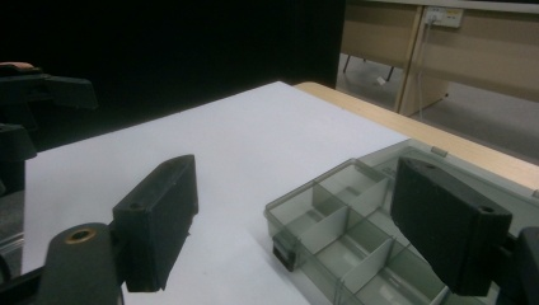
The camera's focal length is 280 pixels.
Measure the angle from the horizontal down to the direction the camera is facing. 34°
